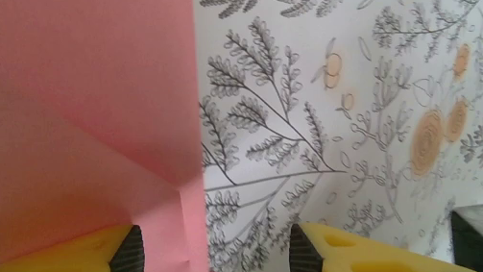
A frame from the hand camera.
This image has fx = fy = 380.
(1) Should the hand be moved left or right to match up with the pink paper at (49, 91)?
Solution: left
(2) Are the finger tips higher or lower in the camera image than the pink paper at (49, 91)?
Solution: lower
